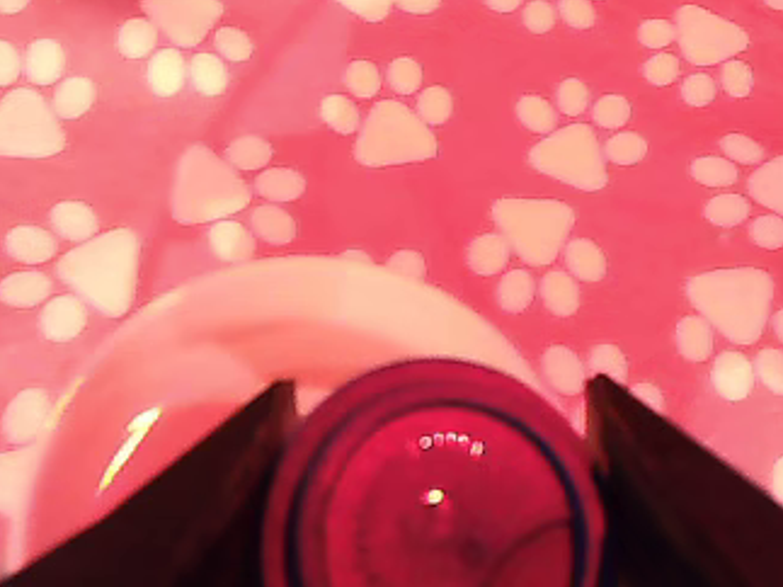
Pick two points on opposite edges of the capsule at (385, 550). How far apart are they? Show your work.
Actual size ~ 3.3 cm
Edges: (260, 550), (607, 550)
Apparent size = 607 - 260 = 347 px
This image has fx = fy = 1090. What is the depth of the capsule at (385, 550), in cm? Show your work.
Distance = focal length * actual size / apparent size = 1090 * 3.3 / 347 = 10.4 cm
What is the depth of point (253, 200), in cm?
26.2
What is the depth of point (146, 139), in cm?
26.4
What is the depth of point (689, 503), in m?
0.094
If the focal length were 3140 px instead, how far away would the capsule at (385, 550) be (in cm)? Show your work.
Distance = focal length * actual size / apparent size = 3140 * 3.3 / 347 = 29.9 cm
